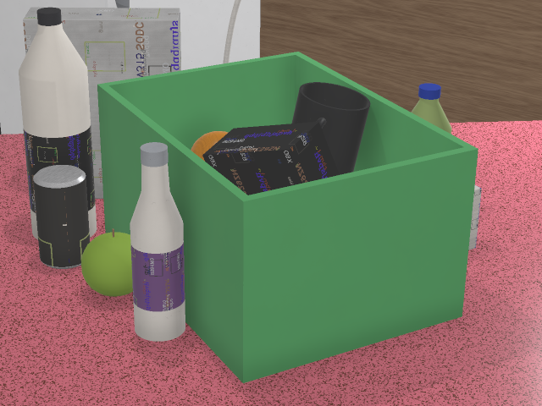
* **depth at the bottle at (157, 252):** 1.3 metres
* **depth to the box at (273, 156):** 1.3 metres
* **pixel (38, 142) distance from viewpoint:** 1.5 metres
